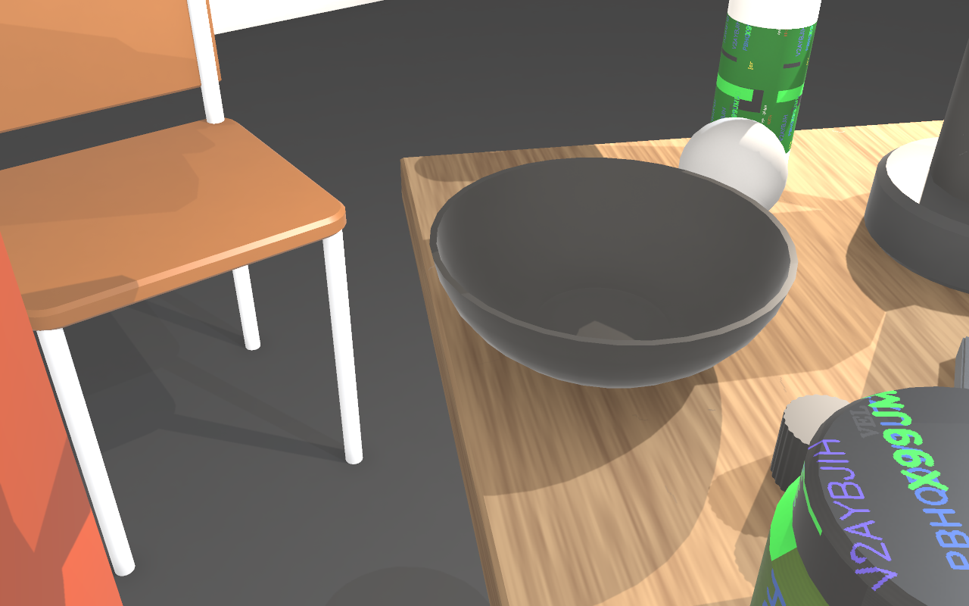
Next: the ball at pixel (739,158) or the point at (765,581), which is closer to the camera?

point at (765,581)

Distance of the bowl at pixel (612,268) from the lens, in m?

0.460

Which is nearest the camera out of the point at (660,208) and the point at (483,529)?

point at (483,529)

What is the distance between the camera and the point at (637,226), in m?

0.463

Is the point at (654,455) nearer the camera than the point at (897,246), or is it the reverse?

point at (654,455)

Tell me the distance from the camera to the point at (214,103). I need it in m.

1.501

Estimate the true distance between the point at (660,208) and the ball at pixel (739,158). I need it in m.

0.051

